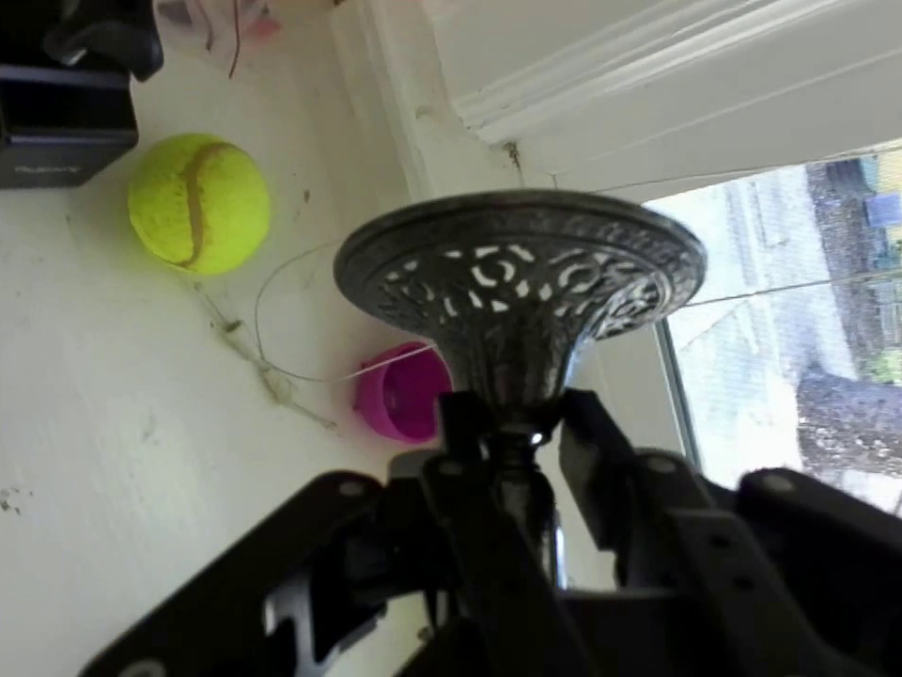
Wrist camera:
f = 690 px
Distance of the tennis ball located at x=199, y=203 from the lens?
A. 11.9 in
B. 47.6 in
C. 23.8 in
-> A. 11.9 in
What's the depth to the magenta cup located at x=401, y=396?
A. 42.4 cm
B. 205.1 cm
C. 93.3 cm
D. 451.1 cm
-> A. 42.4 cm
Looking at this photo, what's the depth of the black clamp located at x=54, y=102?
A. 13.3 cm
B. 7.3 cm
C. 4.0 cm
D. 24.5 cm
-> D. 24.5 cm
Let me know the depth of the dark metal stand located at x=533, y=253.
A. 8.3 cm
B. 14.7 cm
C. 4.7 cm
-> B. 14.7 cm
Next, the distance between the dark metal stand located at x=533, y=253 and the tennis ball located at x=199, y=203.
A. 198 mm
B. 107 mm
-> A. 198 mm
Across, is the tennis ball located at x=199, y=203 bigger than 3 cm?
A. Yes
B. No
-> A. Yes
